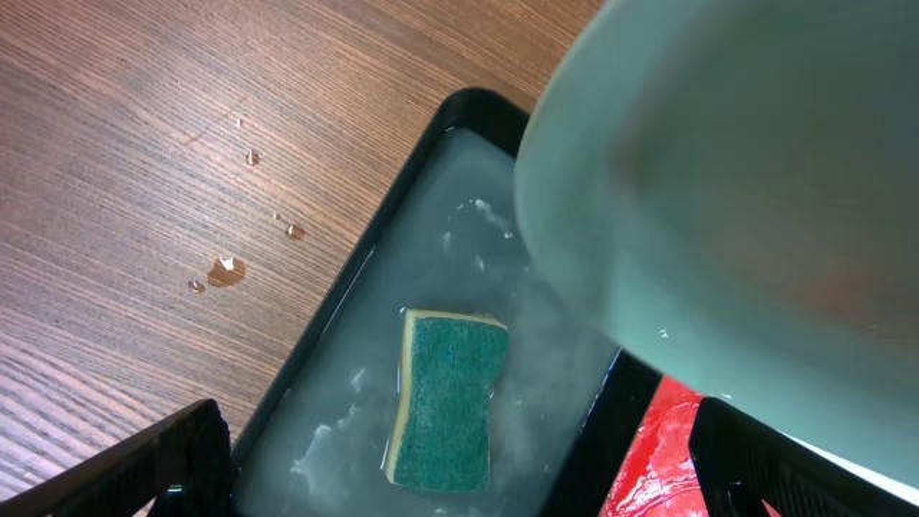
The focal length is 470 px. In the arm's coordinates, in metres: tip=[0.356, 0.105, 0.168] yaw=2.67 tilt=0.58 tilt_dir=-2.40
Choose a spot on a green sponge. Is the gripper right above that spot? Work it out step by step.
Green sponge: at (454, 345)
Spot straight below the gripper: (388, 341)
Offset right in the picture ≈ 0.034 m
Offset up in the picture ≈ 0.000 m
Picture right, in the arm's axes = (cos(yaw), sin(yaw)) = (cos(2.67), sin(2.67)) = (-0.891, 0.454)
Picture up, in the arm's axes = (-sin(yaw), cos(yaw)) = (-0.454, -0.891)
Move = offset right · picture right + offset up · picture up = 0.034 · (-0.891, 0.454) + 0.000 · (-0.454, -0.891) = (-0.030, 0.015) m
Target = tip + move = (0.356, 0.105) + (-0.030, 0.015) = (0.326, 0.120) m
Length of the move = √((-0.030)² + 0.015²) = 0.034 m
Lined up (within 0.02 m)? 0.034 ≥ 0.02, so no
